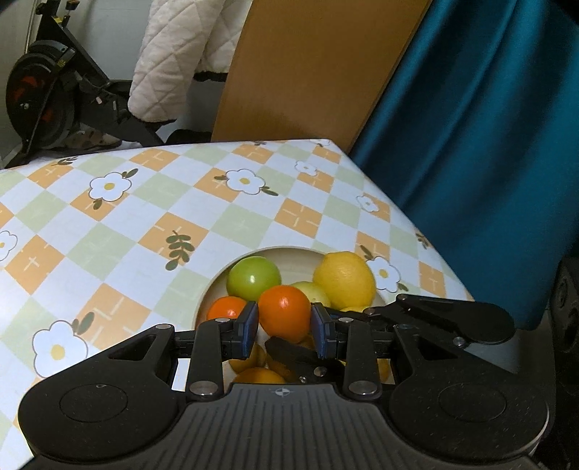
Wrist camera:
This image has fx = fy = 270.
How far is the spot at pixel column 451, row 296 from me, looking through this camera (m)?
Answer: Around 0.347 metres.
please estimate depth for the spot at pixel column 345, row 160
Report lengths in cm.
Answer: The camera is 52.2 centimetres from the spot at pixel column 345, row 160.
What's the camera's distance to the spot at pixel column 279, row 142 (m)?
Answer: Close to 0.476 metres.
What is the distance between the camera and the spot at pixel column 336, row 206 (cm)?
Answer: 39.1 centimetres.
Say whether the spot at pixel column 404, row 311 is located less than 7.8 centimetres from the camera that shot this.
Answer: No
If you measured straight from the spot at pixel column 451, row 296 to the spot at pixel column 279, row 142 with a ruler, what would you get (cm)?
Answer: Best guess: 39.4 centimetres.
